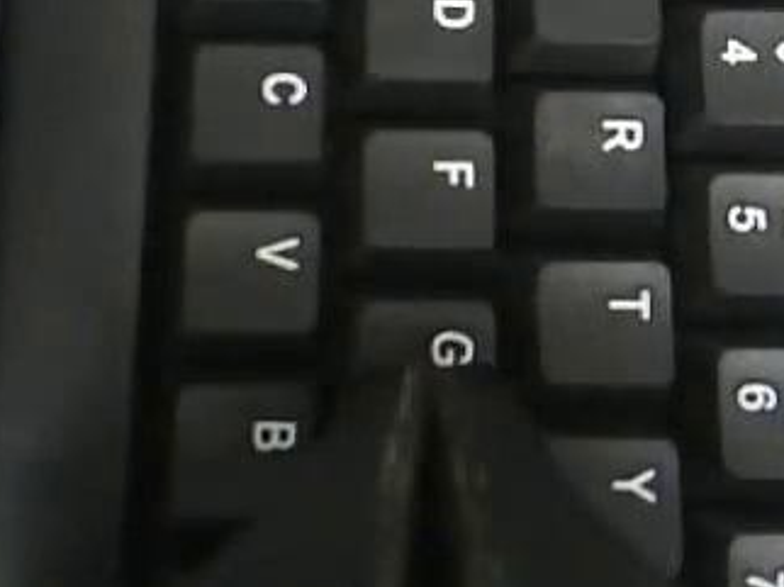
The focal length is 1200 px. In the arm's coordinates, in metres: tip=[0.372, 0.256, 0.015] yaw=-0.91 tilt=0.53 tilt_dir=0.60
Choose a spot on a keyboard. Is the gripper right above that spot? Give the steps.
Keyboard: pixel (573, 20)
Going straight down, the gripper lands at: (427, 514)
Error right in the image ~ 0.016 m
Error up in the image ~ 0.053 m
Image right, in the arm's axes = (cos(yaw), sin(yaw)) = (cos(-0.91), sin(-0.91)) = (0.614, -0.790)
Image up, in the arm's axes = (-sin(yaw), cos(yaw)) = (0.790, 0.614)
Move = error right * image right + error up * image up = 0.016 * (0.614, -0.790) + 0.053 * (0.790, 0.614) = (0.052, 0.020) m
Goal = tip + move = (0.372, 0.256) + (0.052, 0.020) = (0.424, 0.276) m
Distance to move = sqrt(0.052**2 + 0.020**2) = 0.056 m
Lined up (within 0.02 m)? 0.056 >= 0.02, so no
